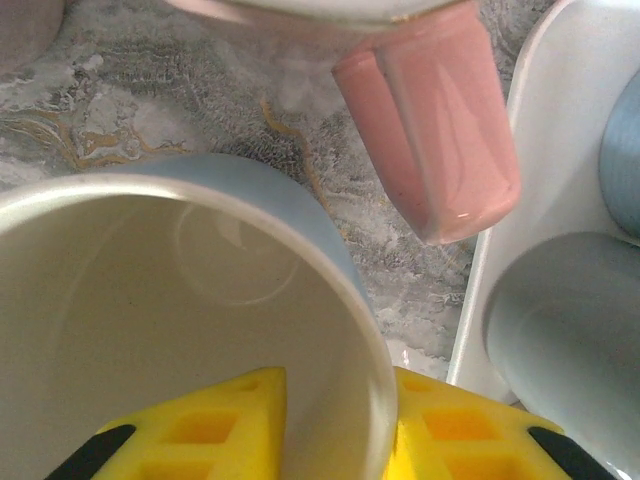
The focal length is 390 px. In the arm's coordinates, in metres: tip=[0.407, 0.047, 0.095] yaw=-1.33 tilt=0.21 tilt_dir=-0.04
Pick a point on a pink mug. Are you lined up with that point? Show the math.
Pink mug: pixel (431, 129)
Where the gripper would land: (330, 388)
Offset right in the image: about 0.013 m
Offset up in the image: about 0.058 m
Image right, in the arm's axes = (cos(yaw), sin(yaw)) = (cos(-1.33), sin(-1.33)) = (0.238, -0.971)
Image up, in the arm's axes = (-sin(yaw), cos(yaw)) = (0.971, 0.238)
Move = offset right * image right + offset up * image up = 0.013 * (0.238, -0.971) + 0.058 * (0.971, 0.238) = (0.059, 0.001) m
Goal = tip + move = (0.407, 0.047) + (0.059, 0.001) = (0.466, 0.048) m
Distance to move = sqrt(0.059^2 + 0.001^2) = 0.059 m
Lined up (within 0.02 m)? 0.059 >= 0.02, so no
